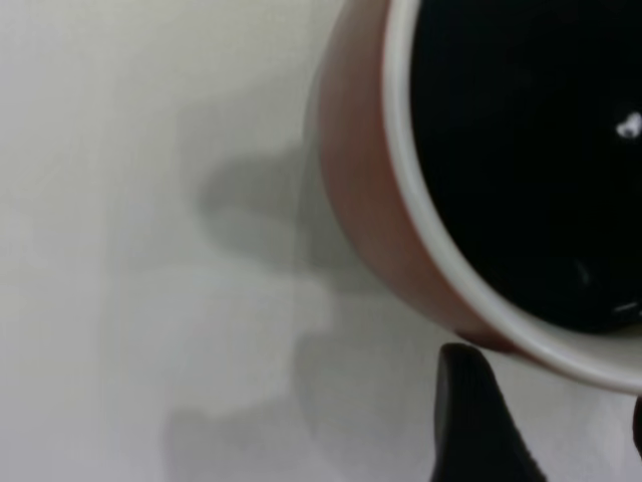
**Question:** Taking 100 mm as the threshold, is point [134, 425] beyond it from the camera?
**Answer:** yes

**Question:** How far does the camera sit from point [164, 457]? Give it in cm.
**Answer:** The distance from the camera to point [164, 457] is 17.6 cm.

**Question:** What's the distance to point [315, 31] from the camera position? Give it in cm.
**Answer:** Relative to the camera, point [315, 31] sits at a depth of 16.9 cm.

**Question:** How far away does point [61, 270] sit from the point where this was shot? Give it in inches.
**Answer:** From the lens, point [61, 270] is about 6.8 in away.

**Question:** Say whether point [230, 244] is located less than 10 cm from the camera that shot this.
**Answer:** no

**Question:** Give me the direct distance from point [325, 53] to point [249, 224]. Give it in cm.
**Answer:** The distance from point [325, 53] to point [249, 224] is 5.1 cm.

